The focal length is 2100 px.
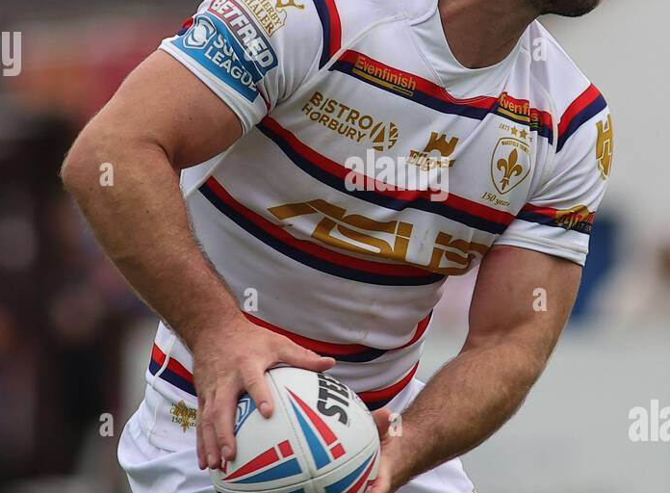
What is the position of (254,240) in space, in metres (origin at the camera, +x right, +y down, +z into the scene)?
(-0.22, -0.02, 5.85)

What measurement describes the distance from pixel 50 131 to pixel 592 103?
14.7m

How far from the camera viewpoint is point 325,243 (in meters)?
5.80

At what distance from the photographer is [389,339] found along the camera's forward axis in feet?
19.9

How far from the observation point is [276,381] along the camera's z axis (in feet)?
17.0

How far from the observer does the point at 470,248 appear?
5957 millimetres

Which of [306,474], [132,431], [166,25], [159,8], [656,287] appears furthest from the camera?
[159,8]

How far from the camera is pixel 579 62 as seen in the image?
19842 millimetres

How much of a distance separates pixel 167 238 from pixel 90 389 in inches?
442

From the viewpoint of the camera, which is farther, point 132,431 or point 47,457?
point 47,457

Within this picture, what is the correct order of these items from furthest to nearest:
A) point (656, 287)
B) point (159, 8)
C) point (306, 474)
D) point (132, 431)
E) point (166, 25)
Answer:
point (159, 8)
point (166, 25)
point (656, 287)
point (132, 431)
point (306, 474)

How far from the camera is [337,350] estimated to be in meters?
5.99

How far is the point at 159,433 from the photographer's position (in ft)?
19.7

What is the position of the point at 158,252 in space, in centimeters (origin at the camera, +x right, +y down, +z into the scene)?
(-44, 2, 521)

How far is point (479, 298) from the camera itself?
6016 millimetres

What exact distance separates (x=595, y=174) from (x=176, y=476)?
1.49 meters

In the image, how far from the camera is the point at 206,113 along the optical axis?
5.34 meters

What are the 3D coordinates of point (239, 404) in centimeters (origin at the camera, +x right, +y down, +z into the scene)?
(-24, 39, 518)

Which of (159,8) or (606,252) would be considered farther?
(159,8)

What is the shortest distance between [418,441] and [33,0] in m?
21.1

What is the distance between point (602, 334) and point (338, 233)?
8893mm

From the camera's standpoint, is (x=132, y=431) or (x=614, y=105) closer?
(x=132, y=431)

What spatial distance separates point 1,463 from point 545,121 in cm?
1105
